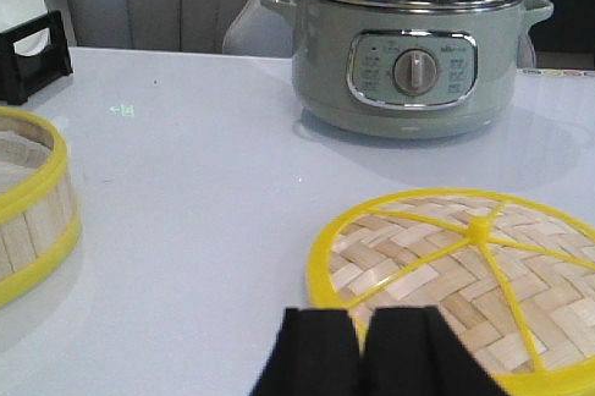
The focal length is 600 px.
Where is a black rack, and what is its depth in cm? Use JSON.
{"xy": [7, 76], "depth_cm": 65.3}
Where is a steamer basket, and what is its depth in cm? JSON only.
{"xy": [23, 213], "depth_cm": 37.7}
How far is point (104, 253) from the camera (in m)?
0.428
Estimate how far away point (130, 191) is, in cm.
51.0
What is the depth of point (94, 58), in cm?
82.8
